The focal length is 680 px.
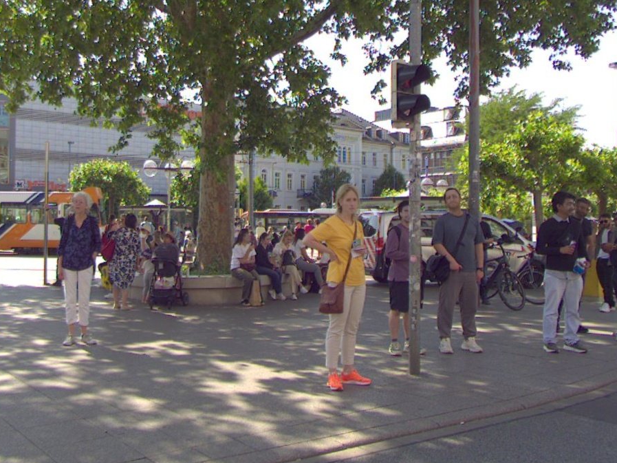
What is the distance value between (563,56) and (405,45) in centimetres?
1332

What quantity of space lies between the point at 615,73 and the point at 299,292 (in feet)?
131

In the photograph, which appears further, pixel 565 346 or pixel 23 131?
pixel 23 131

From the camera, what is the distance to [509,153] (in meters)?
27.7

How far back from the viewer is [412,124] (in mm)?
6798

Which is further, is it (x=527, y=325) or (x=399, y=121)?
(x=527, y=325)

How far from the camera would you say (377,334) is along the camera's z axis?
29.2ft

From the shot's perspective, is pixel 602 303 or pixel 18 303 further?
pixel 602 303

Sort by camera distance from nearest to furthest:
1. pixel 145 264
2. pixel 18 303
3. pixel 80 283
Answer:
1. pixel 80 283
2. pixel 18 303
3. pixel 145 264

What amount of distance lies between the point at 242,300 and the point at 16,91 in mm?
11678

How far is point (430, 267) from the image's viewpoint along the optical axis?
8126 mm

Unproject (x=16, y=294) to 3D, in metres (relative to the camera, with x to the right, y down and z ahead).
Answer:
(-5.39, 1.13, 11.96)

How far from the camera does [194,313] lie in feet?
33.7

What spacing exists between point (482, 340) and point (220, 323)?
344cm

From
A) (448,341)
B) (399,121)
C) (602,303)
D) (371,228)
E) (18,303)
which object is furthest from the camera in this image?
(371,228)

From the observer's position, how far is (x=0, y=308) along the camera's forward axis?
10098 millimetres

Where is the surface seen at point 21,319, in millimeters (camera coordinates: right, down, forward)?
(-4051, 1207, 9169)

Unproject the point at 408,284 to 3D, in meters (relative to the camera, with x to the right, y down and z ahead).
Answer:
(0.94, 0.49, 6.77)

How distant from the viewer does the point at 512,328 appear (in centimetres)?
954

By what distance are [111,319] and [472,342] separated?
15.8 ft

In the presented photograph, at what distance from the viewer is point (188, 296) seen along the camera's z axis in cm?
1232

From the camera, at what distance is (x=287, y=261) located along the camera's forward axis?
13.7 metres

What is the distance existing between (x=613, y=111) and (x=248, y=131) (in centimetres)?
4072
